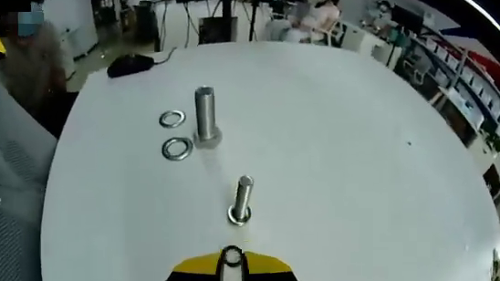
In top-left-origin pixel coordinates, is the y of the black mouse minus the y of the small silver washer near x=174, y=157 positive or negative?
negative
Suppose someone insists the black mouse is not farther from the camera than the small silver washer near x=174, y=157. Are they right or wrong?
wrong
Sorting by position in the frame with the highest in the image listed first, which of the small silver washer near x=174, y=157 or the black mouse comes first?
the black mouse
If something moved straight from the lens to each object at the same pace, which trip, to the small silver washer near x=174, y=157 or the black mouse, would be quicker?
the small silver washer
